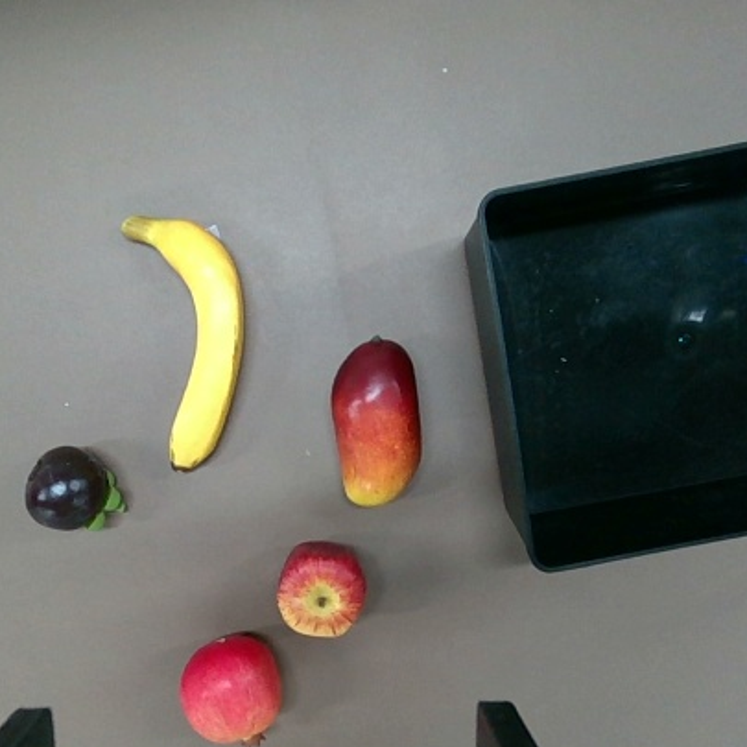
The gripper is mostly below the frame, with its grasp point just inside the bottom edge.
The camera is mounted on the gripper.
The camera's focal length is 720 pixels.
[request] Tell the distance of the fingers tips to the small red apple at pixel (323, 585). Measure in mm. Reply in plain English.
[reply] Straight-line range from the fingertips to the small red apple at pixel (323, 585): 350 millimetres.
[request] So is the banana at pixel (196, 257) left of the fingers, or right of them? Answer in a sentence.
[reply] The banana at pixel (196, 257) is positioned to the gripper's left.
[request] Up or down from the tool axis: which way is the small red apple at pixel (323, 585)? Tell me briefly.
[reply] The gripper should go down.
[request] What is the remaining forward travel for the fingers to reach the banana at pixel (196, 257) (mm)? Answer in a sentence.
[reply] The fingertips would draw level with the banana at pixel (196, 257) after a forward move of 364 millimetres.
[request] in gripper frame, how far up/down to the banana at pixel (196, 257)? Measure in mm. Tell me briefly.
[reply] Move the gripper 170 millimetres up.
